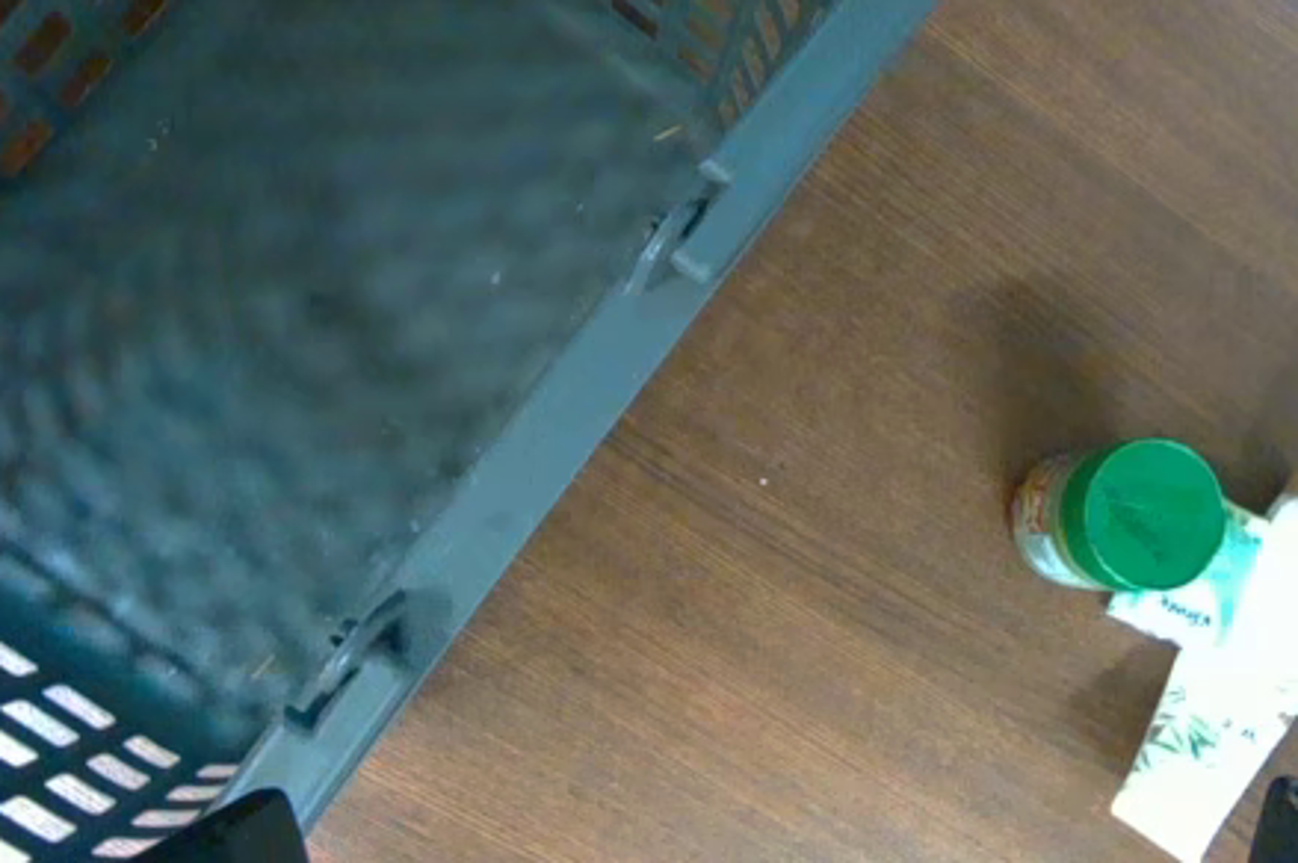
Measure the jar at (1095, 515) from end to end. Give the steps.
True size ≈ 9.5 cm
Opposite edges: (1012, 515), (1225, 515)
Size in pixels = 1225 - 1012 = 213 px
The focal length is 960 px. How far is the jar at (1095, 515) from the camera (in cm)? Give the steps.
Distance from the camera = focal length × true size / size in pixels = 960 × 9.5 / 213 = 42.8 cm
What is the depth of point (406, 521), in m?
0.412
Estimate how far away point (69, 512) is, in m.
0.392
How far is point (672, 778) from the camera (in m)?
0.451
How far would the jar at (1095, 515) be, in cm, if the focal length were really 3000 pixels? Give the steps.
Distance from the camera = focal length × true size / size in pixels = 3000 × 9.5 / 213 = 133.8 cm
